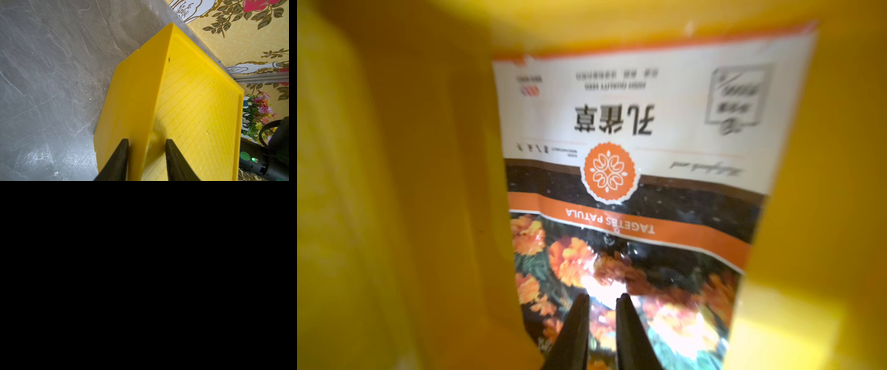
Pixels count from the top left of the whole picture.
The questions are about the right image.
what correction lines the end effector up with the seed bags near (632,160)? horizontal and vertical
Answer in millimeters. Digits only. Count right and down as positive.
=> 15, -58
How far away from the viewer does the seed bags near (632,160) sit? Answer in millimeters. Digits only.
=> 88
